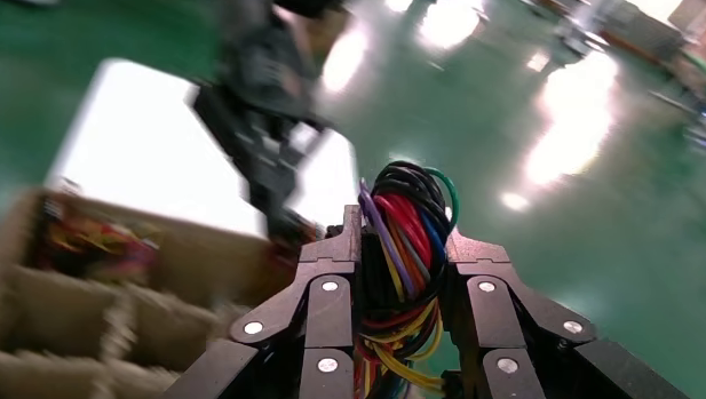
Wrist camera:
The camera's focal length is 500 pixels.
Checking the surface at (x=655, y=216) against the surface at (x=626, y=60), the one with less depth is the surface at (x=655, y=216).
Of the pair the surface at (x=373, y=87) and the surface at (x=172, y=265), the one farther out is the surface at (x=373, y=87).
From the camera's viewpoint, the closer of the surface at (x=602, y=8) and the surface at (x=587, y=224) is the surface at (x=587, y=224).
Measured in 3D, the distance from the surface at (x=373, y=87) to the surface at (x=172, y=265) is 2.9 meters.
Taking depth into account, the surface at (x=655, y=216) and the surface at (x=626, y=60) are 4.6 meters apart.
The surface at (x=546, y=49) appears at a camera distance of 6.1 meters.
